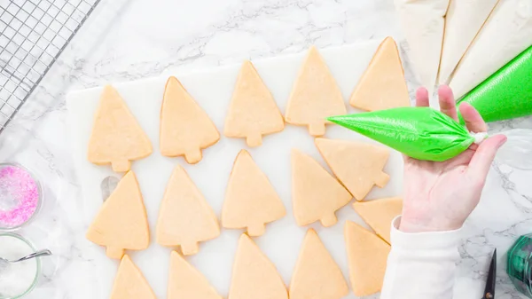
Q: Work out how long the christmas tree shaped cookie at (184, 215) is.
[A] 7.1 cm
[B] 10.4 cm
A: [B] 10.4 cm
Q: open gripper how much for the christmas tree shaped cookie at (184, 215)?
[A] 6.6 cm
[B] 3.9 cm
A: [A] 6.6 cm
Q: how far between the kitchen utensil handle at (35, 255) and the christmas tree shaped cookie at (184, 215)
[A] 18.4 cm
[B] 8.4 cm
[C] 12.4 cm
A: [A] 18.4 cm
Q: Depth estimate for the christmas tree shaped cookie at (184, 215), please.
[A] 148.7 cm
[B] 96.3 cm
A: [B] 96.3 cm
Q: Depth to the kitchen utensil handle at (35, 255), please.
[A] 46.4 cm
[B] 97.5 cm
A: [B] 97.5 cm
